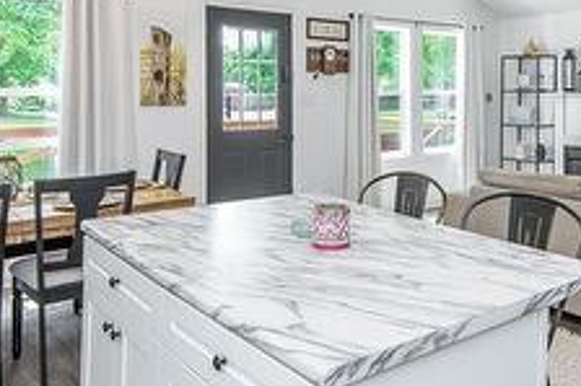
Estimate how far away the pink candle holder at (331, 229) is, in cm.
178.5
